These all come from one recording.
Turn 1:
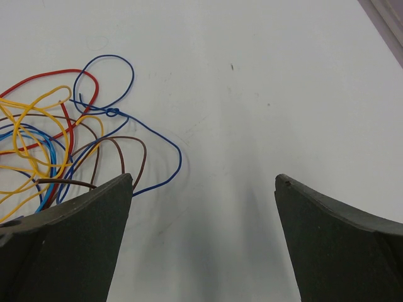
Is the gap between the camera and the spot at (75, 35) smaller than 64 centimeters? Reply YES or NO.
YES
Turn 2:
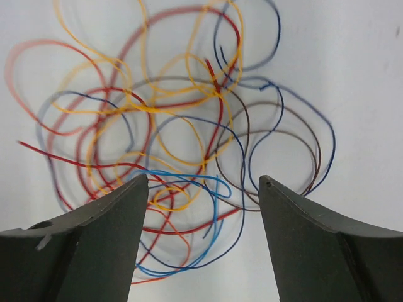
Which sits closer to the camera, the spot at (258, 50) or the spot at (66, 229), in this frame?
the spot at (66, 229)
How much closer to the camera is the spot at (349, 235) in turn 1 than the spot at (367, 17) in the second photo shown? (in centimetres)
16.2 centimeters
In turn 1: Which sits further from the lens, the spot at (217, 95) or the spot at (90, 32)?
the spot at (90, 32)
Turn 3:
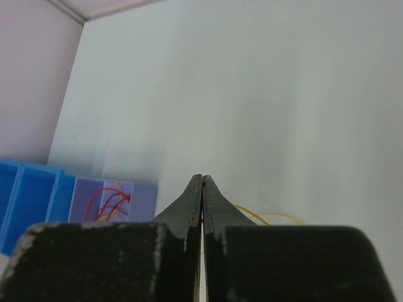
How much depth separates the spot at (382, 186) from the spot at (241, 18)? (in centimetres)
about 16.7 centimeters
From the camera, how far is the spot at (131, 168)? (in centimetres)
about 55.5 centimeters
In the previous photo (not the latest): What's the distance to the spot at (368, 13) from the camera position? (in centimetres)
about 23.4 centimeters
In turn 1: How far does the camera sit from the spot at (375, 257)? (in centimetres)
about 6.2 centimeters
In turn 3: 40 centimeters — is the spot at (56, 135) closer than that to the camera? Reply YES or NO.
NO
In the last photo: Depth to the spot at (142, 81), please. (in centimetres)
about 59.7 centimeters
